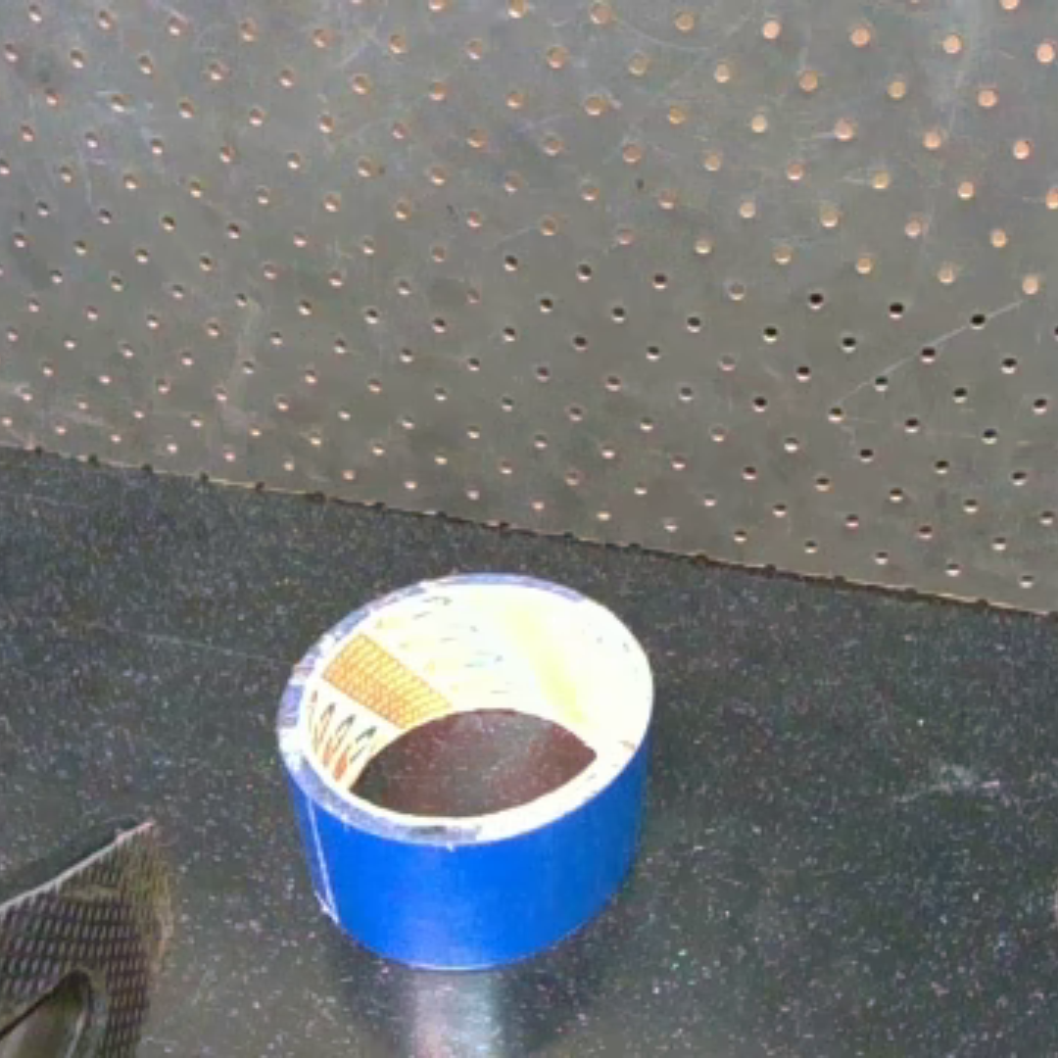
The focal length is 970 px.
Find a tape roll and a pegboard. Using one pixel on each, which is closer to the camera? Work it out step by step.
Tape roll: at (456, 891), depth ≈ 20.9 cm
Pegboard: at (1018, 304), depth ≈ 29.4 cm
Depths: 20.9 < 29.4
Answer: tape roll
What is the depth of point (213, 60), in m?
0.312
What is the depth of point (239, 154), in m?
0.326
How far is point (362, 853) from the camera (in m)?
0.207
